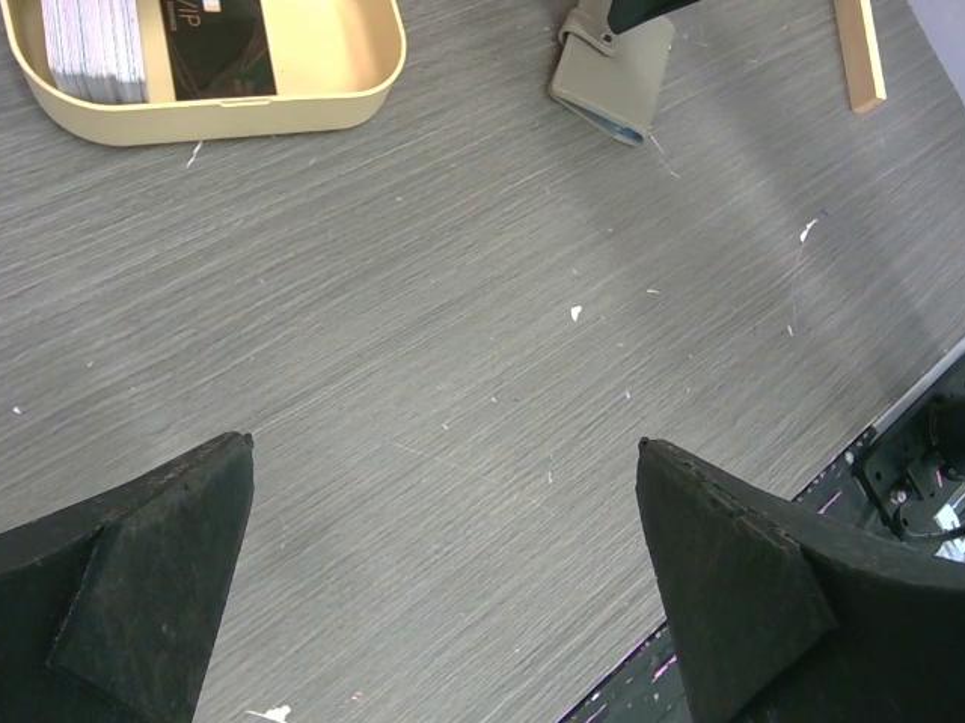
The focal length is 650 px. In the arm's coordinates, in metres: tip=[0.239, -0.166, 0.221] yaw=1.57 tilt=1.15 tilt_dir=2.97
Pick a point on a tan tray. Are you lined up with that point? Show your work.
Tan tray: pixel (335, 38)
Where the gripper would land, going straight down: (307, 491)
Offset right in the image ≈ -0.002 m
Offset up in the image ≈ 0.256 m
Image right, in the arm's axes = (cos(yaw), sin(yaw)) = (cos(1.57), sin(1.57)) = (0.001, 1.000)
Image up, in the arm's axes = (-sin(yaw), cos(yaw)) = (-1.000, 0.001)
Move = offset right * image right + offset up * image up = -0.002 * (0.001, 1.000) + 0.256 * (-1.000, 0.001) = (-0.256, -0.002) m
Goal = tip + move = (0.239, -0.166) + (-0.256, -0.002) = (-0.017, -0.168) m
Distance to move = sqrt((-0.256)^2 + (-0.002)^2) = 0.256 m
Lined up (within 0.02 m)? 0.256 >= 0.02, so no
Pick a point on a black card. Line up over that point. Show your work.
Black card: pixel (216, 33)
Where the gripper would land, going straight down: (307, 491)
Offset right in the image ≈ -0.066 m
Offset up in the image ≈ 0.235 m
Image right, in the arm's axes = (cos(yaw), sin(yaw)) = (cos(1.57), sin(1.57)) = (0.001, 1.000)
Image up, in the arm's axes = (-sin(yaw), cos(yaw)) = (-1.000, 0.001)
Move = offset right * image right + offset up * image up = -0.066 * (0.001, 1.000) + 0.235 * (-1.000, 0.001) = (-0.235, -0.066) m
Goal = tip + move = (0.239, -0.166) + (-0.235, -0.066) = (0.004, -0.232) m
Distance to move = sqrt((-0.235)^2 + (-0.066)^2) = 0.244 m
Lined up already (within 0.02 m)? 0.244 >= 0.02, so no
